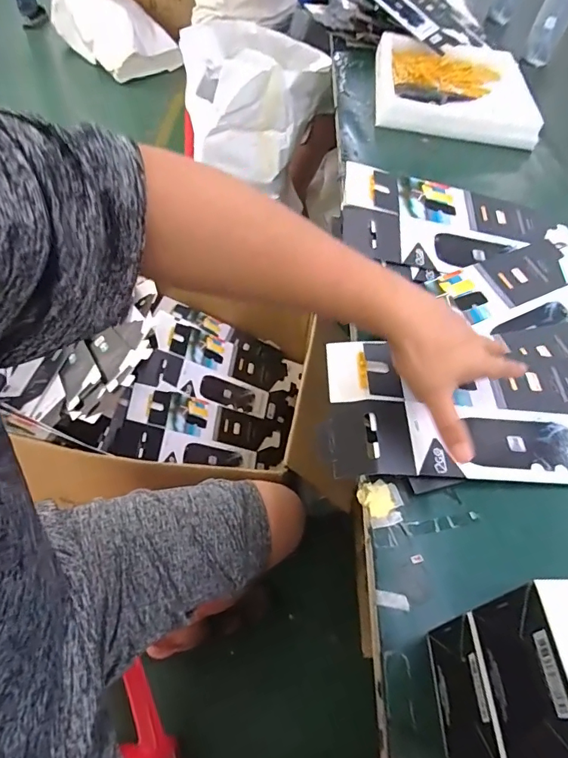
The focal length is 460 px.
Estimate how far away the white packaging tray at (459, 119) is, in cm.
93.4
